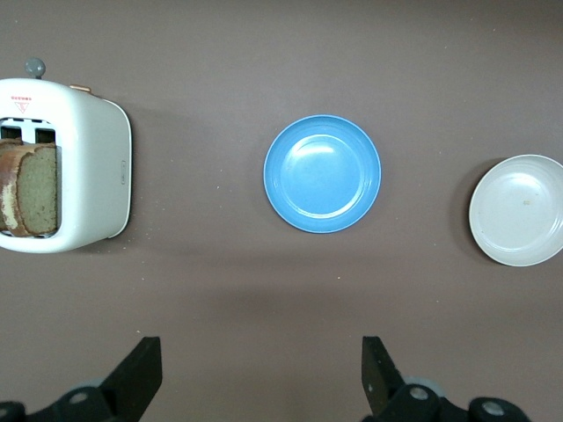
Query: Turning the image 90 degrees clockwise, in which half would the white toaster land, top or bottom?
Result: top
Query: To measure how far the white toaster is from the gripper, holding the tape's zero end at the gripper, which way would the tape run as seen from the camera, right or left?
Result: left
